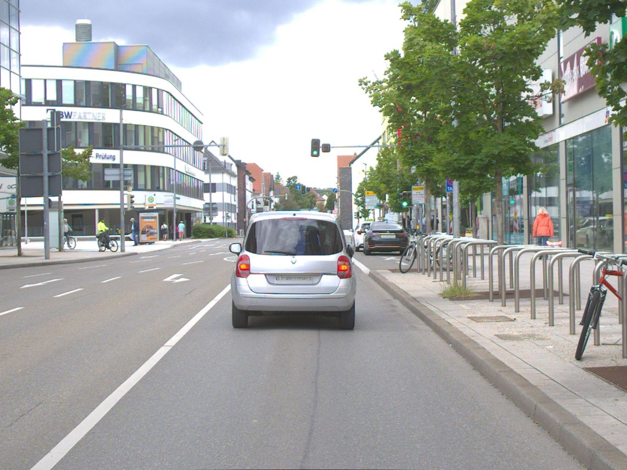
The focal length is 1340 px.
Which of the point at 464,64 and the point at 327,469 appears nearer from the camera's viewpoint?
the point at 327,469

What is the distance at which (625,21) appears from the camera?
11.0 m

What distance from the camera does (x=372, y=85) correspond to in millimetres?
34219

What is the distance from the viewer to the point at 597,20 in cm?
1106

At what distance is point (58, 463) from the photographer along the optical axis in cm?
832

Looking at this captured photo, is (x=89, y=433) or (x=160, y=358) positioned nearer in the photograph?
(x=89, y=433)

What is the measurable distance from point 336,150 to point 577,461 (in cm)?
6806

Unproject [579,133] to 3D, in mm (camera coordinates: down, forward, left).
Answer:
(-3165, 42242, -8345)

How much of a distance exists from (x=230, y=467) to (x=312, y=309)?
28.7ft

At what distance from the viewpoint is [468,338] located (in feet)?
51.7

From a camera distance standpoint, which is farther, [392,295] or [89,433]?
[392,295]

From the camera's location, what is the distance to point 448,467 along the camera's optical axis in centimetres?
848

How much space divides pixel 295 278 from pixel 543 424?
7291 millimetres

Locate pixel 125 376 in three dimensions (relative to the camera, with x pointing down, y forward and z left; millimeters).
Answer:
(1346, 12818, 1795)

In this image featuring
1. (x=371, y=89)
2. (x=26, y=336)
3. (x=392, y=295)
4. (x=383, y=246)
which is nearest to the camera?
(x=26, y=336)

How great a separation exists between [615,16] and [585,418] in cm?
343

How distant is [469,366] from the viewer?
14.0 metres

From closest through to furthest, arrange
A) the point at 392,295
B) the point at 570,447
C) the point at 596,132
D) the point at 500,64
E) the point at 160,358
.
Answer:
the point at 570,447, the point at 160,358, the point at 500,64, the point at 392,295, the point at 596,132

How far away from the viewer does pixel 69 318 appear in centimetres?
2054

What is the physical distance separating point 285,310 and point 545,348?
12.7 feet

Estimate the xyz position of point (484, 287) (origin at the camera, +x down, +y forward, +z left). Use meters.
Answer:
(1.02, 26.56, -3.37)

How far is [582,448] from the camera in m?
8.60

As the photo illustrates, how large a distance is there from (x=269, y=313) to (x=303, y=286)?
1.83 ft
